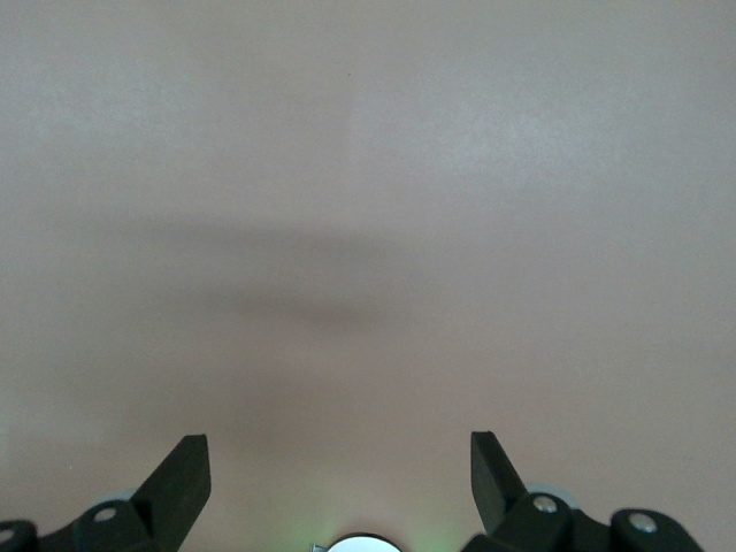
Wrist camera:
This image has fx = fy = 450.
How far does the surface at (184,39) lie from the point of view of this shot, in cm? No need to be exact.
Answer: Estimated at 56 centimeters.
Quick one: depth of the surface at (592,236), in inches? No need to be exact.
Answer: About 22 inches.
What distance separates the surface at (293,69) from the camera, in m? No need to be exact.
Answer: I'd estimate 0.56 meters.
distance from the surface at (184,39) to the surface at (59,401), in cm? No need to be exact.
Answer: They're about 58 centimeters apart.
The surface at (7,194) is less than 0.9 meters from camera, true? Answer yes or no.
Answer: yes
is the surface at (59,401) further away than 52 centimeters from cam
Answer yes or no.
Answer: yes
